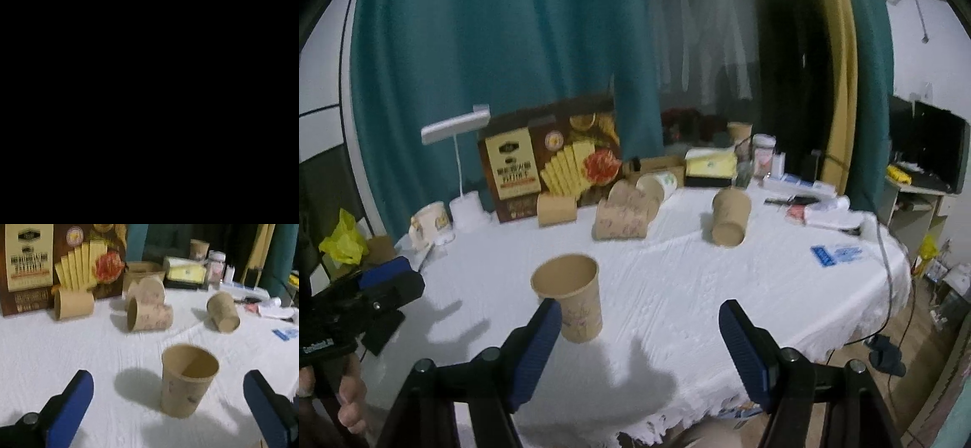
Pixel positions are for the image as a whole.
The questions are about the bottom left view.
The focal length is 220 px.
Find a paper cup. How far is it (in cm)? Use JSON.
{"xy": [188, 380], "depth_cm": 23.6}
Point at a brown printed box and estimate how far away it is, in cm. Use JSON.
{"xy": [63, 255], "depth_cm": 44.8}
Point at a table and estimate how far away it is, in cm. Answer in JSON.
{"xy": [27, 355], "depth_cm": 32.5}
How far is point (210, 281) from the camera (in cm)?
82.9
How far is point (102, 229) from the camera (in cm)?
48.3
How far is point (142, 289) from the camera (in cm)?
51.4
